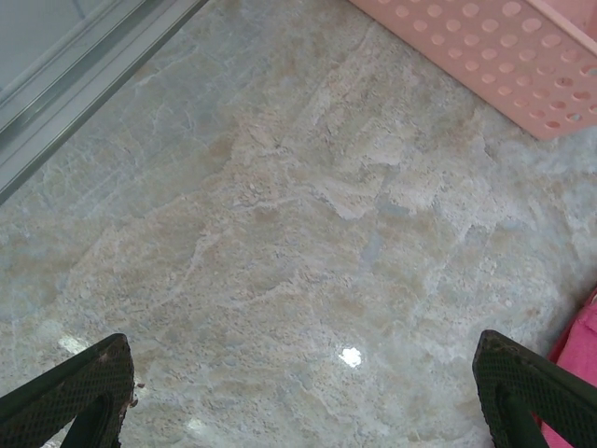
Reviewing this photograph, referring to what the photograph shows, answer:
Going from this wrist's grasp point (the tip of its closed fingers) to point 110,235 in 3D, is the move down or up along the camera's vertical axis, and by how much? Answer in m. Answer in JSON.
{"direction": "up", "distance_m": 0.029}

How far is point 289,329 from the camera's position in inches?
8.50

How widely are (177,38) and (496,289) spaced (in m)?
0.268

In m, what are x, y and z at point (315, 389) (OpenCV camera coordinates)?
(0.011, 0.096, 0.216)

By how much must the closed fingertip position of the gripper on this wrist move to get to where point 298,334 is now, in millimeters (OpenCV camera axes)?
(-1, 31, 121)

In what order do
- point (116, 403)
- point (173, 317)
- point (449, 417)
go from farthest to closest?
point (449, 417) > point (173, 317) > point (116, 403)

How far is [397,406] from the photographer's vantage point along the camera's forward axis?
0.228 meters

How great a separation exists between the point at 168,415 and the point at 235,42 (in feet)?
0.723

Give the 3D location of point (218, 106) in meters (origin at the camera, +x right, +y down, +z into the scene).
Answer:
(-0.047, -0.072, 0.219)

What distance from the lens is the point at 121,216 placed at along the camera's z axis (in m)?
0.199

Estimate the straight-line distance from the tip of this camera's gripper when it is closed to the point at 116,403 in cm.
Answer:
4.7

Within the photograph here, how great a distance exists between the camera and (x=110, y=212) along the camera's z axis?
0.198 metres

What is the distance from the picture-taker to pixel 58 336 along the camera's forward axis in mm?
185

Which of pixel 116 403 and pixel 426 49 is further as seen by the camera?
pixel 426 49

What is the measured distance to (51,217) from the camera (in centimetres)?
19.0

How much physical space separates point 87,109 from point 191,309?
12.5 cm

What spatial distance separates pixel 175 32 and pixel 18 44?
8.9cm

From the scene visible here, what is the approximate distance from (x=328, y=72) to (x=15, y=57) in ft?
0.617

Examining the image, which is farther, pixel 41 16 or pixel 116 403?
pixel 41 16

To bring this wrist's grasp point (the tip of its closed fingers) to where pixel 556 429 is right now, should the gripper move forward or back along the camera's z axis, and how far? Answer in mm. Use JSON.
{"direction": "back", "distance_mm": 30}

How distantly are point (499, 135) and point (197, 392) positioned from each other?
10.67 inches

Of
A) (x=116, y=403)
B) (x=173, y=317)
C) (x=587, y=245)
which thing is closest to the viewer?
(x=116, y=403)

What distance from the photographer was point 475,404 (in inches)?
9.57

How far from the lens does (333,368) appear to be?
220mm

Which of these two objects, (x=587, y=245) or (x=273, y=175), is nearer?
(x=273, y=175)

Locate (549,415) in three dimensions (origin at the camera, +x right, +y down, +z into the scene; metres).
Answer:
(0.047, 0.035, 0.067)

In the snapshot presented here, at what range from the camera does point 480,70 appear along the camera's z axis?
24.4cm
